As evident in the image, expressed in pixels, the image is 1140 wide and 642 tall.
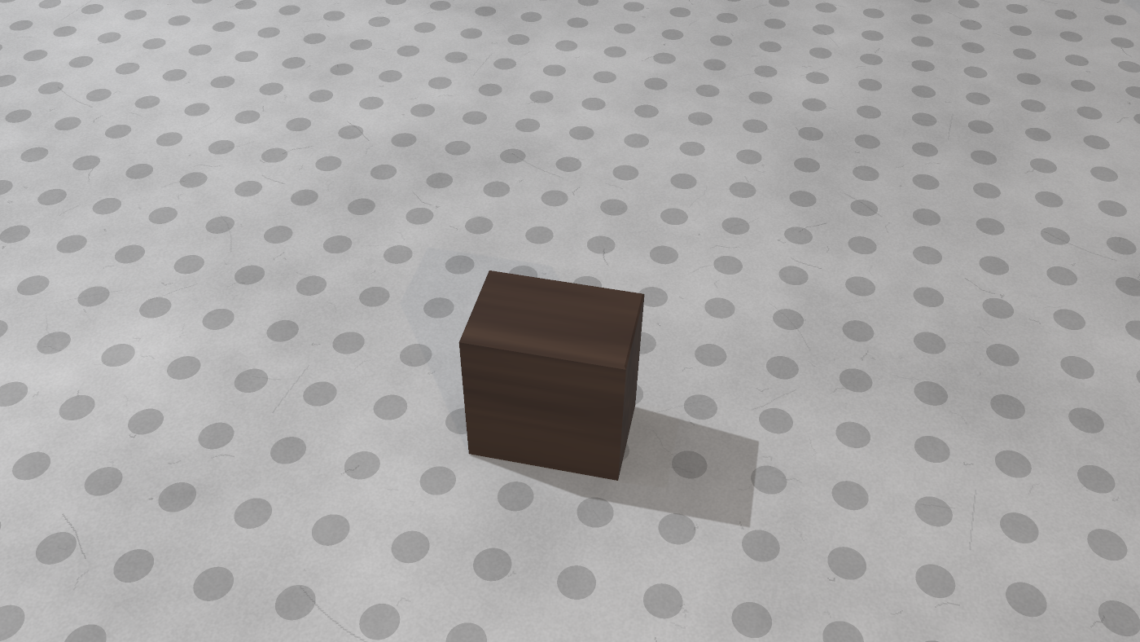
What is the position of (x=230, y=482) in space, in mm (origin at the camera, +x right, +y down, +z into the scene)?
(-91, 43, 276)

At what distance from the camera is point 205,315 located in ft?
1.06

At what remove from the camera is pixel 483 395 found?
10.46 inches

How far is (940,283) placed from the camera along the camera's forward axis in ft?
1.11

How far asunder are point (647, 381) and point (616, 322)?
5.1 centimetres

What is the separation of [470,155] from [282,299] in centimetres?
9.8

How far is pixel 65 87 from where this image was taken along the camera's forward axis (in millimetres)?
421

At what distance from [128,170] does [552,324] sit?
0.680 feet

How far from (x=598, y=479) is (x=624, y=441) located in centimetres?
1.3

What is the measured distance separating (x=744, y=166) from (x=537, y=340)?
0.536 feet

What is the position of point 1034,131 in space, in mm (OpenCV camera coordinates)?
(183, -75, 405)

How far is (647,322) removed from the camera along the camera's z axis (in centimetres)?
32.4

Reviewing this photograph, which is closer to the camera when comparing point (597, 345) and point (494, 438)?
point (597, 345)

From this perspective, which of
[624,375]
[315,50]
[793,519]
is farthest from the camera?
[315,50]

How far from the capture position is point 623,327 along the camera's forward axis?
258 millimetres

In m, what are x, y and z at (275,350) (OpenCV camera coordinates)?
(-0.090, 0.009, 0.313)

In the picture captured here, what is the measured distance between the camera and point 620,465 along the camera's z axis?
27.9 cm

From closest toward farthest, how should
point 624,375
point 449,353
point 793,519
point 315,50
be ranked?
point 624,375, point 793,519, point 449,353, point 315,50

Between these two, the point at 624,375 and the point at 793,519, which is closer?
the point at 624,375

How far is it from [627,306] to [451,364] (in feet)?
0.23

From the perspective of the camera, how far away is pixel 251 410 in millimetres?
295

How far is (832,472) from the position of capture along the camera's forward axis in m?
0.28

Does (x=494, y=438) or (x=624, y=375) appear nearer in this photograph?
(x=624, y=375)
